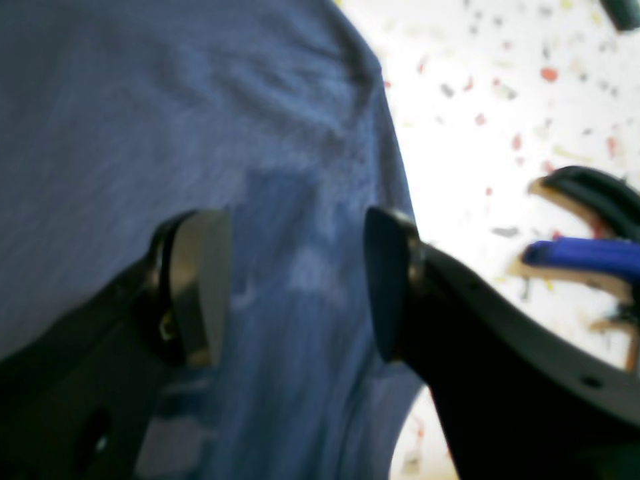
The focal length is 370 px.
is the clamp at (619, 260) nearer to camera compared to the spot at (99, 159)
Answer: no
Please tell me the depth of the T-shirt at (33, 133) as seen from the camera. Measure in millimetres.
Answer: In this image, the depth of the T-shirt at (33, 133) is roughly 162 mm.
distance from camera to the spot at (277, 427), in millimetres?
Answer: The depth of the spot at (277, 427) is 171 mm.
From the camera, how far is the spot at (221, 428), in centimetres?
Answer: The spot at (221, 428) appears at a camera distance of 16.7 cm.
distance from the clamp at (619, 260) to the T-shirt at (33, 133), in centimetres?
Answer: The clamp at (619, 260) and the T-shirt at (33, 133) sit about 31.7 cm from each other.
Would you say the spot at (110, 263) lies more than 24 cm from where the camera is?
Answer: no
